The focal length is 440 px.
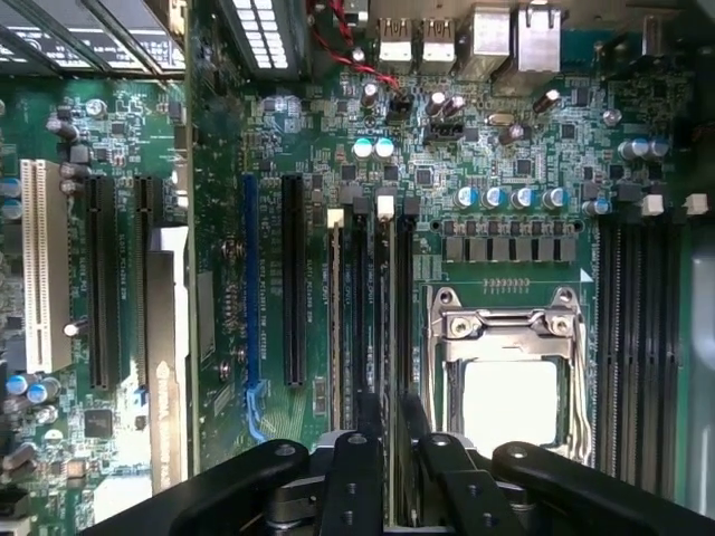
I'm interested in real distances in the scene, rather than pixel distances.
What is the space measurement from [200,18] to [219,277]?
0.08 m

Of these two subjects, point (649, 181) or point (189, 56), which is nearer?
point (189, 56)

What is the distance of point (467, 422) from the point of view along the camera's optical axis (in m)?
0.20

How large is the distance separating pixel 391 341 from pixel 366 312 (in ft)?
0.06

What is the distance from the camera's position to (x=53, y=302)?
0.18 meters

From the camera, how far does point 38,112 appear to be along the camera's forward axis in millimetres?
185

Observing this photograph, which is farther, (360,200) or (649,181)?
(649,181)

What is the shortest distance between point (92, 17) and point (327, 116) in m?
0.09

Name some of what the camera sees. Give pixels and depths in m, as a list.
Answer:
- silver processor socket [508,381]: 0.195 m
- motherboard [503,134]: 0.193 m

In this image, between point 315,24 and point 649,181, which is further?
point 649,181

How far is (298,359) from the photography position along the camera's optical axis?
0.19 metres

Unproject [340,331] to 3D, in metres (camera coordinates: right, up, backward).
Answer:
(-0.007, -0.025, -0.192)

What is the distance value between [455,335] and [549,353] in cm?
4.4

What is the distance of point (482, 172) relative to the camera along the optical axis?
0.646 ft

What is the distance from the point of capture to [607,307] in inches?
7.91

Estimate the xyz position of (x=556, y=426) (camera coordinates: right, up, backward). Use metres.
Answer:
(0.091, -0.069, -0.198)

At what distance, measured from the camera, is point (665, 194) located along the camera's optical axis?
0.20 m

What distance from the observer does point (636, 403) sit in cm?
20.5
